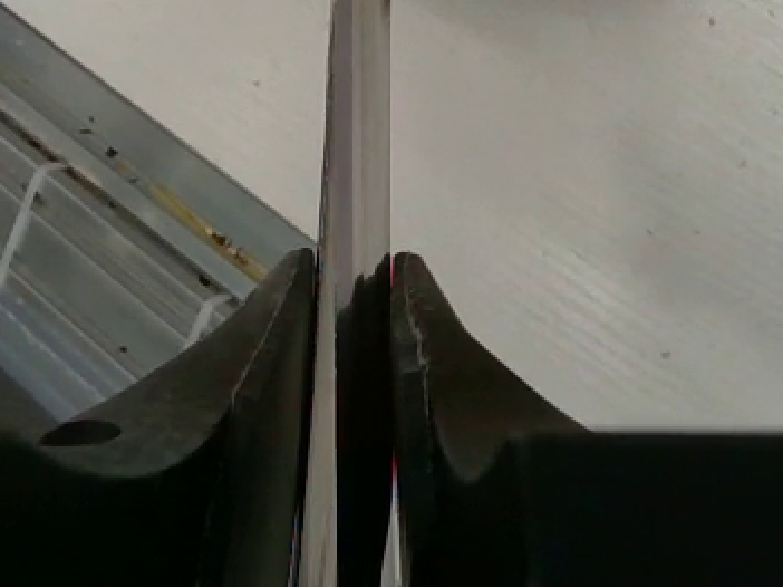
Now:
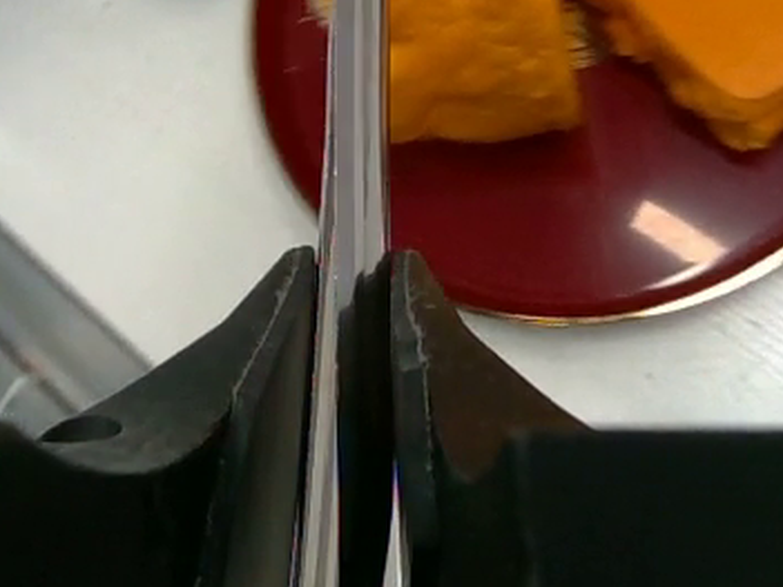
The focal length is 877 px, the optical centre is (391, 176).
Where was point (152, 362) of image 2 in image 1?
[104, 75]
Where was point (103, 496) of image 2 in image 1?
on the gripper
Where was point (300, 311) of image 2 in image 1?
on the gripper
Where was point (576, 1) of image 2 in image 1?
out of view
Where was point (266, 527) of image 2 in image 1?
on the gripper
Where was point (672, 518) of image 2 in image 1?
on the gripper
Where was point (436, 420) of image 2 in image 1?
on the gripper
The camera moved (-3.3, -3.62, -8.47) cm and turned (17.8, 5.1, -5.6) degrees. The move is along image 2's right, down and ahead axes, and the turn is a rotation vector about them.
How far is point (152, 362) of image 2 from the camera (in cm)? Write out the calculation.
Same point in image 1: (104, 75)
Lens distortion: small
Corrected for the turn = (104, 75) rotated by (-17.8, -5.1, 5.6) degrees = (10, 318)
Shift in x = 10 − 152 = -142 px
Pixels from centre = 10 − 391 = -381 px
Depth = (focal length × move right − pixels from centre × move ahead) / shift = (877 × (-3.3) − (-381) × (-8.47)) / (-142) = (-2894.1 − 3227.07) / (-142) = -6121.17 / (-142) = 43.1 cm
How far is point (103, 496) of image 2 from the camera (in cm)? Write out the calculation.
Same point in image 1: it moves with the camera, so can't triangulate
Depth ≈ 4.3 cm
